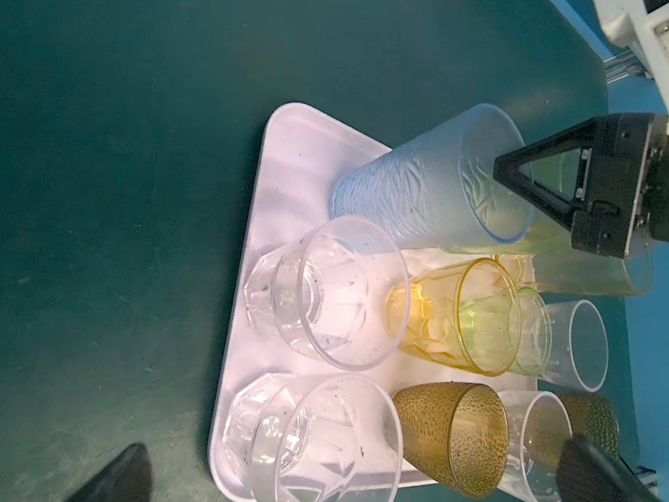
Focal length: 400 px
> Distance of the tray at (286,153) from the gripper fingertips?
Estimated at 9.7 in.
